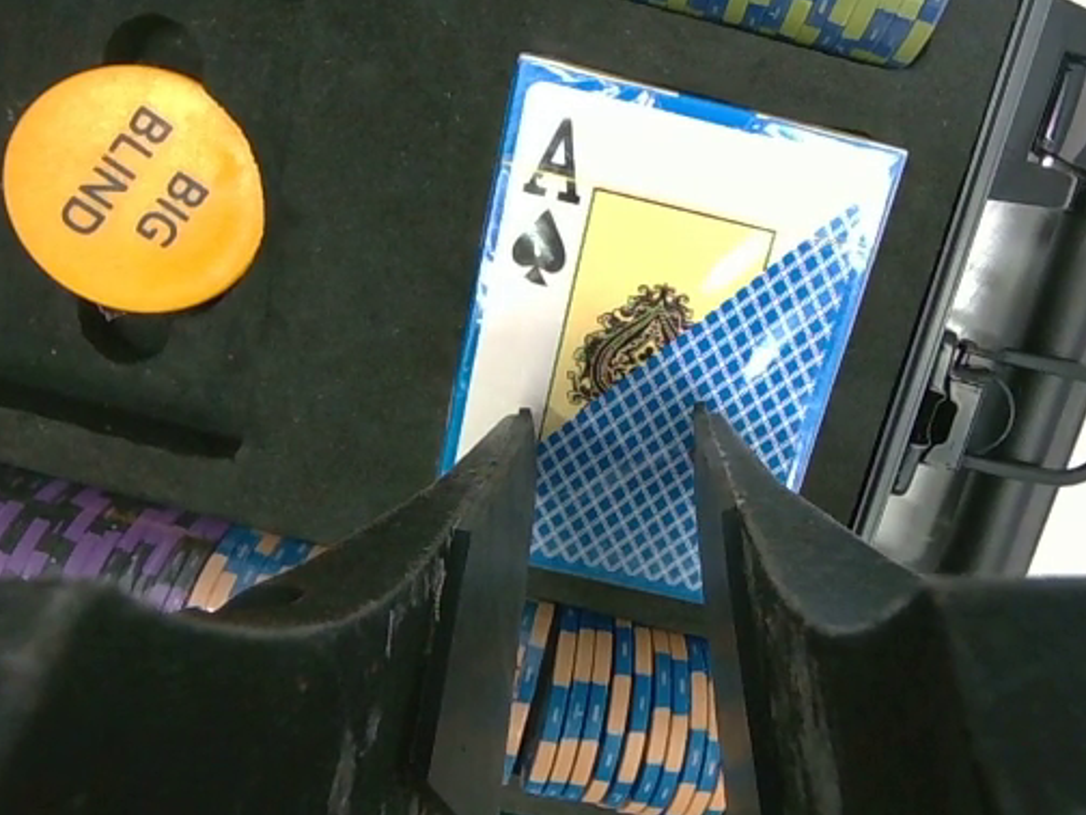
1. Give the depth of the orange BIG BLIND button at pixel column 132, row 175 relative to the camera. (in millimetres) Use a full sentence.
Measured from the camera, the orange BIG BLIND button at pixel column 132, row 175 is 168 millimetres away.
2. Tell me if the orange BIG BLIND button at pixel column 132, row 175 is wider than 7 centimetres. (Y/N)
N
